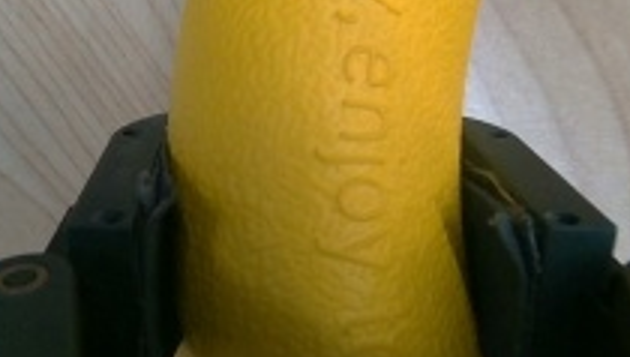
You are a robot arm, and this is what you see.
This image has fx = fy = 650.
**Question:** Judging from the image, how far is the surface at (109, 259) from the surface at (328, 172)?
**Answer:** Approx. 2.6cm.

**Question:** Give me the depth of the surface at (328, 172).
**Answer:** Approx. 7.4cm.

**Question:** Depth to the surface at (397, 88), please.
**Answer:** Approx. 7.5cm.

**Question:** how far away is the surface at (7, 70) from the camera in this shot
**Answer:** Approx. 13.6cm.

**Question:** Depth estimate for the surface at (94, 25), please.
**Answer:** Approx. 13.8cm.

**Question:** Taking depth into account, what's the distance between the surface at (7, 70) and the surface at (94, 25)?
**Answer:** Approx. 2.2cm.

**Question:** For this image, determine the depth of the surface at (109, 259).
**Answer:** Approx. 7.1cm.

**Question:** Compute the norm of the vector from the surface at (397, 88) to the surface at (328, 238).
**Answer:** Approx. 1.9cm.

